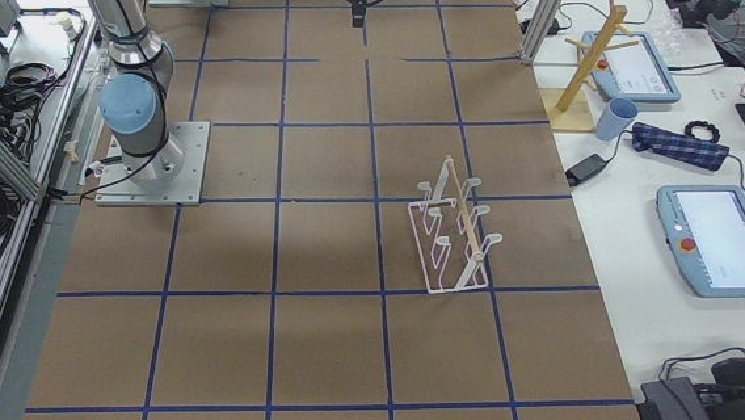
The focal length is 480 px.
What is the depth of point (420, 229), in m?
1.141
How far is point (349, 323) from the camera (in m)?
1.029
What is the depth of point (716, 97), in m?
1.441
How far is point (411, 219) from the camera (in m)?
1.149
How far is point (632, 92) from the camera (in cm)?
138.8
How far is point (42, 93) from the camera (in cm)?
224.4
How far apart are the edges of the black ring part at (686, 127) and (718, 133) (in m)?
0.087
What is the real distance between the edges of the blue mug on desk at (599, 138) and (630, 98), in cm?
12.5
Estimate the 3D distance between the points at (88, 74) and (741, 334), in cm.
271.1
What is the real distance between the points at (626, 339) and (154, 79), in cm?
120.4
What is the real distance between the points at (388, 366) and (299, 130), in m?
0.648
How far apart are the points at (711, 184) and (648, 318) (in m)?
0.432
